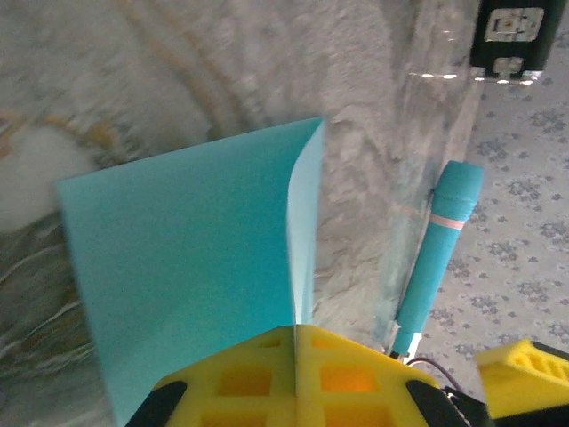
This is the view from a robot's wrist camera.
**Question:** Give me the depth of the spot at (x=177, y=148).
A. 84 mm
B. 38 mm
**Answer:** A

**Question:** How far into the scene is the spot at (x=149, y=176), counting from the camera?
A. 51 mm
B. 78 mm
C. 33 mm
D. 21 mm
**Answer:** B

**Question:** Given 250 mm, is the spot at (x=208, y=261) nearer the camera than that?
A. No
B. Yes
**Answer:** B

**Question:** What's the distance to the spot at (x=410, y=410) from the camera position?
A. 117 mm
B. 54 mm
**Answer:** B

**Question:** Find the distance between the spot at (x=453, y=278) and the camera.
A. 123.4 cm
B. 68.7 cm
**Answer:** B

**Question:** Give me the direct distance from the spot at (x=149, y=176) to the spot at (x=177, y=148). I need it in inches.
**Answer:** 0.4 in

